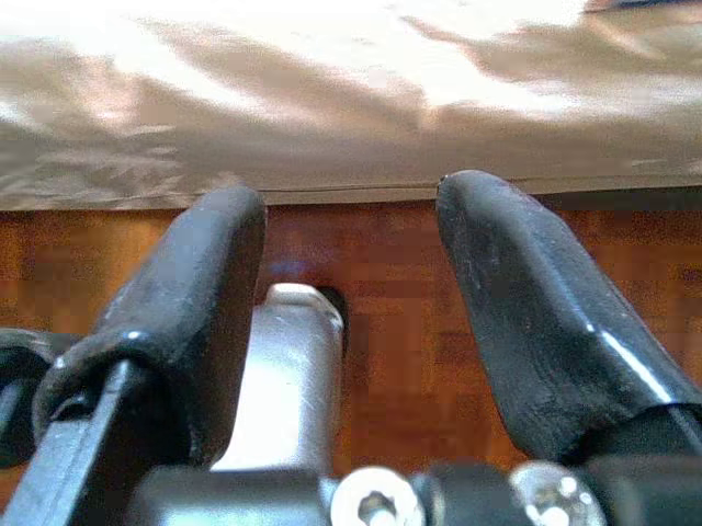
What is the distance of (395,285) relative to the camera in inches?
27.16

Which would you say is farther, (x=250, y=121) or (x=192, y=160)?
(x=192, y=160)

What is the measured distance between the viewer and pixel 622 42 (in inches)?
10.33

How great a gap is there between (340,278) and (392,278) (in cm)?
8.1

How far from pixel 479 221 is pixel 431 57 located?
224mm

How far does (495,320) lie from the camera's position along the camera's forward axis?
0.238 feet

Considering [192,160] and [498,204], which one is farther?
[192,160]

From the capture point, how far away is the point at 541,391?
0.062 meters

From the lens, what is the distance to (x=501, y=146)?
1.011 ft

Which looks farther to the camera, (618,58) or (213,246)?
(618,58)

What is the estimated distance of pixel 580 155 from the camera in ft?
1.051

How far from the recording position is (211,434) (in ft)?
0.210

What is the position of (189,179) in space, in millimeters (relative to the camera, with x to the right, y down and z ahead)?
(-142, -71, 390)

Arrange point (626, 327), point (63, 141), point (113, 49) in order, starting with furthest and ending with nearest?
1. point (63, 141)
2. point (113, 49)
3. point (626, 327)

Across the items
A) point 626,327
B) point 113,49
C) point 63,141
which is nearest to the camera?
point 626,327

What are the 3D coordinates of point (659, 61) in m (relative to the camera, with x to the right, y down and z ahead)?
(0.194, -0.122, 0.268)

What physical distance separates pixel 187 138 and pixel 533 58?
0.767 ft

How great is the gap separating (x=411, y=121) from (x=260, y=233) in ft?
0.752

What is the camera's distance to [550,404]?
6.0 cm

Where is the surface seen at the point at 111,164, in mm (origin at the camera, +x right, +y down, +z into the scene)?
(-193, -76, 355)

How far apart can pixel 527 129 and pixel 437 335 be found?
0.460 m

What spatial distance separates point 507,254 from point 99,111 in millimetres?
297

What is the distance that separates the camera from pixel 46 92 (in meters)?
0.269
